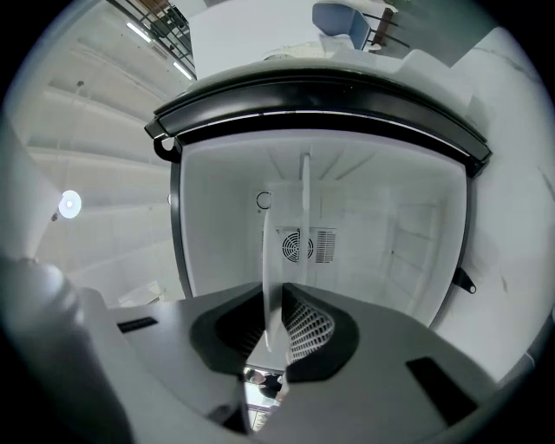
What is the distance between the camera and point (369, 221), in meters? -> 0.325 meters
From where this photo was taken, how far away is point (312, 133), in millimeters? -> 120 millimeters
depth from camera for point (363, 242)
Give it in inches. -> 13.1 inches
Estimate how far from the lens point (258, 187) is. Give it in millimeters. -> 335 millimeters
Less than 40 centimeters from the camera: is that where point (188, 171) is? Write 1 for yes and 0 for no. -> 1
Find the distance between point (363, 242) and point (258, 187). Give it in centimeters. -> 33.0 centimeters
